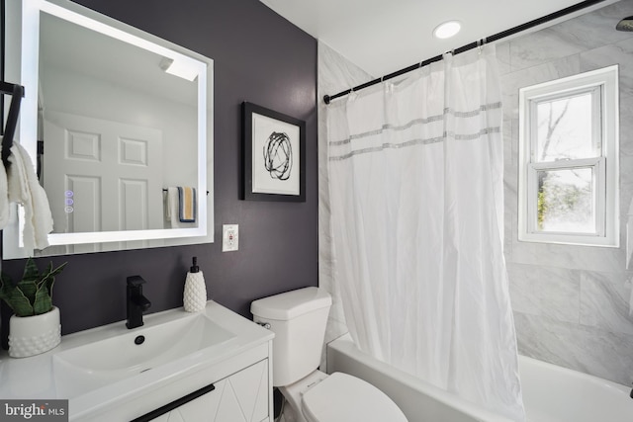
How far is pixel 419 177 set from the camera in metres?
1.34

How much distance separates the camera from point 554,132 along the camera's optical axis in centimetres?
185

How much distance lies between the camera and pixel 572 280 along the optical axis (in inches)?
65.9

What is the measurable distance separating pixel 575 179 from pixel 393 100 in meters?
1.42

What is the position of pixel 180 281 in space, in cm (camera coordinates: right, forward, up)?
(-61, 116, -31)

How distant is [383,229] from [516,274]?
1184 millimetres

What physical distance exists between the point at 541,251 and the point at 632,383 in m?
0.81

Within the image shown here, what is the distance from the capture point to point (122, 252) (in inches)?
40.1

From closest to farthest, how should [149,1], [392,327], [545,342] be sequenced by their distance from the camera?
1. [149,1]
2. [392,327]
3. [545,342]

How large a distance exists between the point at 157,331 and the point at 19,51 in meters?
1.05

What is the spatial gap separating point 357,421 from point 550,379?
1455 millimetres

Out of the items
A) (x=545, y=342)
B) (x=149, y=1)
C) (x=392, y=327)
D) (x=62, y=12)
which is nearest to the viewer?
(x=62, y=12)

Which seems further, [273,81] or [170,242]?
[273,81]

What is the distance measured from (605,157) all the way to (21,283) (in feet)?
9.45

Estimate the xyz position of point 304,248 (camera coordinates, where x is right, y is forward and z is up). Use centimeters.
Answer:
(-8, 173, -25)

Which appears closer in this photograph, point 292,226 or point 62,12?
point 62,12

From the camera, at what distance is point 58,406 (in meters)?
0.58

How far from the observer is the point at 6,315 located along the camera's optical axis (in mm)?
813

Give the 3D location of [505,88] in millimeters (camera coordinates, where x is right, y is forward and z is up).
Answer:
(1388, 1905, 898)

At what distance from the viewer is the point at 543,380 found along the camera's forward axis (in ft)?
5.52

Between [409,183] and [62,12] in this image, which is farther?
[409,183]

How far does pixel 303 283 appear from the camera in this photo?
1.71 m

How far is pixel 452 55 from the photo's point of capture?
4.01 ft
